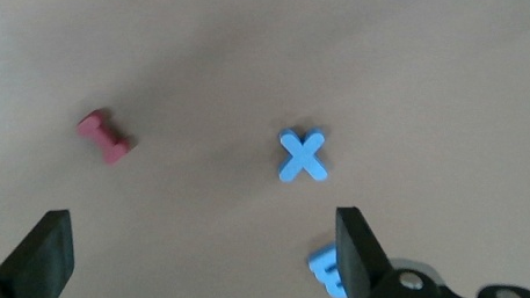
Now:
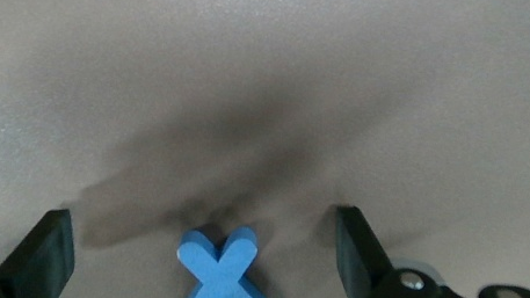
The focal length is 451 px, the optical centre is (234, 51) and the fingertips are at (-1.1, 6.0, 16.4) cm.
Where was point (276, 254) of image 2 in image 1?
[331, 143]
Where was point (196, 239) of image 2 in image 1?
[291, 132]
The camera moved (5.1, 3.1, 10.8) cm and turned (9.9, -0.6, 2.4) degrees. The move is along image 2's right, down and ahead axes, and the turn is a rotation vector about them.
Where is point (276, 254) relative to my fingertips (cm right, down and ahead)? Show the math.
Match in image 1: (331, 143)
Lens distortion: small
Corrected for the turn = (331, 143) rotated by (-9.9, 0.6, -2.4) degrees = (347, 224)
Shift in x = 347 - 276 = 71 px
Pixels from centre = 347 - 234 = 113 px
Depth = (focal length * move right - pixels from centre * move ahead) / shift = (451 * 5.1 - 113 * 10.8) / 71 = (2300.1 - 1220.4) / 71 = 1079.7 / 71 = 15.2 cm
Right of the camera = (x - centre x) * depth / focal length = (276 - 234) * 15.2 / 451 = 1.4 cm
Down from the camera = (y - centre y) * depth / focal length = (254 - 51) * 15.2 / 451 = 6.8 cm
Offset = (right, down, depth) - fingertips = (1.4, 6.8, 15.2) - (-1.1, 6.0, 16.4) = (2.5, 0.8, -1.2) cm
Would closing now pinch that exact spot? maybe
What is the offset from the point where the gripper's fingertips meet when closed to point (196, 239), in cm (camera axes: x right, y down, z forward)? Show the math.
Match in image 1: (291, 132)
Lens distortion: small
Corrected for the turn = (291, 132) rotated by (-9.9, 0.6, -2.4) degrees = (304, 213)
Shift in x = 304 - 196 = 108 px
Pixels from centre = 304 - 234 = 70 px
Depth = (focal length * move right - pixels from centre * move ahead) / shift = (451 * 5.1 - 70 * 10.8) / 108 = (2300.1 - 756) / 108 = 1544.1 / 108 = 14.3 cm
Right of the camera = (x - centre x) * depth / focal length = (196 - 234) * 14.3 / 451 = -1.2 cm
Down from the camera = (y - centre y) * depth / focal length = (239 - 51) * 14.3 / 451 = 6.0 cm
Offset = (right, down, depth) - fingertips = (-1.2, 6.0, 14.3) - (-1.1, 6.0, 16.4) = (-0.1, 0.0, -2.1) cm
Would closing now pinch that exact spot? yes
